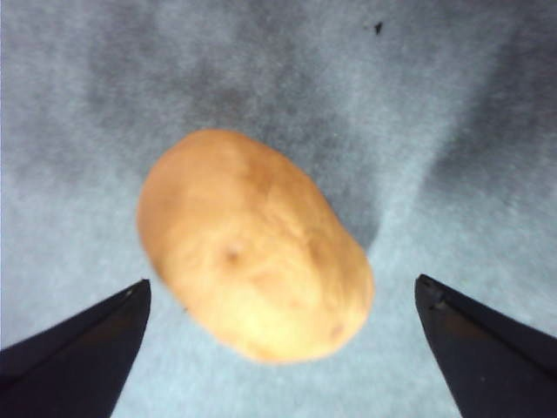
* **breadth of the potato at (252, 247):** 6cm
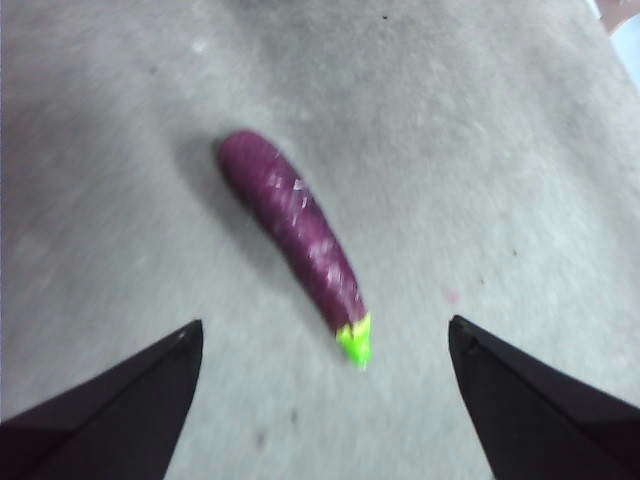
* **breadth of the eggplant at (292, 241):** 4cm
